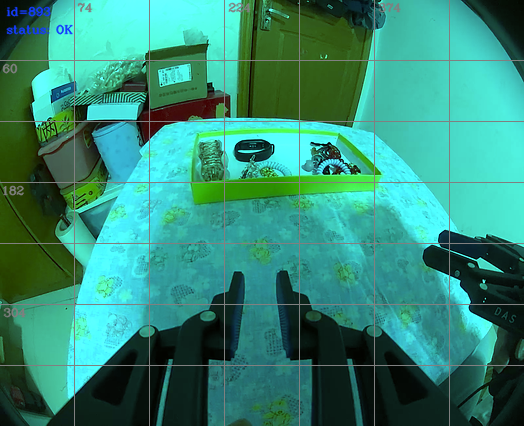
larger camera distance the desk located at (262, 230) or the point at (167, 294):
The desk located at (262, 230)
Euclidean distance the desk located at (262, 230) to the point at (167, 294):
11.9 centimetres
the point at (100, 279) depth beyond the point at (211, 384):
4.6 centimetres
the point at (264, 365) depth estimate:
12.9 centimetres
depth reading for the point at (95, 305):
14.0 centimetres
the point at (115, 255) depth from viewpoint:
18.2 centimetres
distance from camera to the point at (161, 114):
64.8 centimetres
